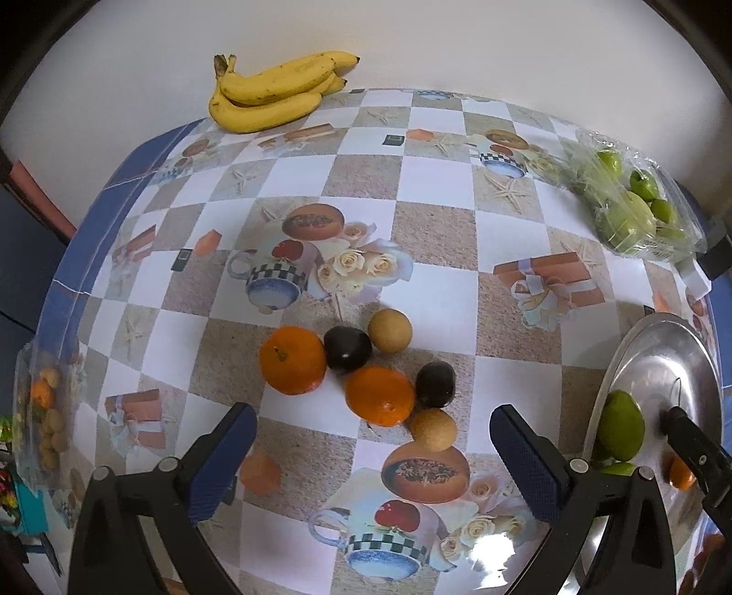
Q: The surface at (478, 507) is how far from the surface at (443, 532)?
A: 26mm
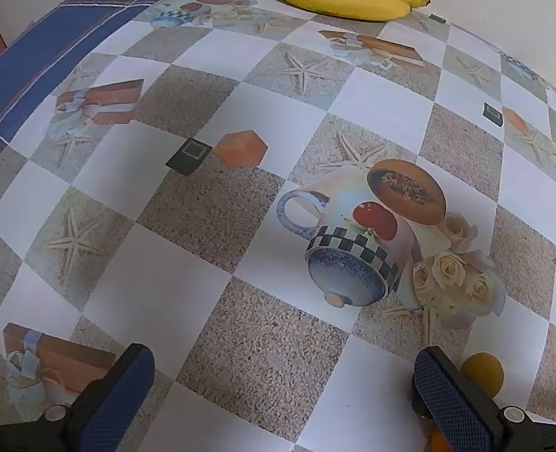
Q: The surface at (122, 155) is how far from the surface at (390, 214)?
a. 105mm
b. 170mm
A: b.
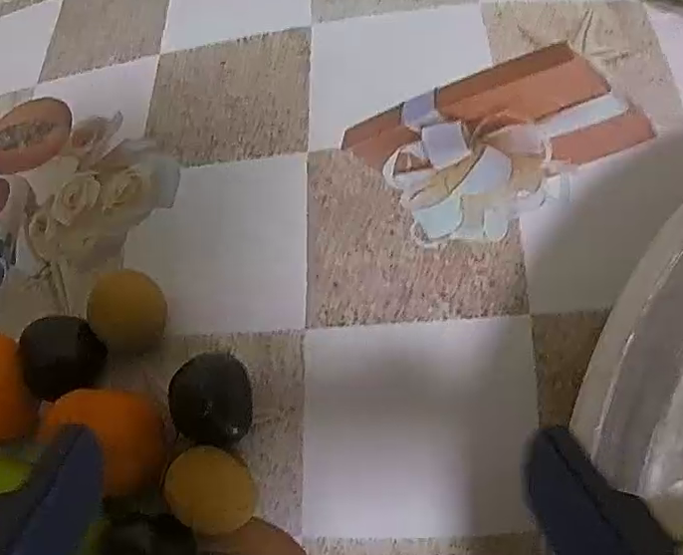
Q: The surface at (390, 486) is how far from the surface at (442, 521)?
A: 17mm
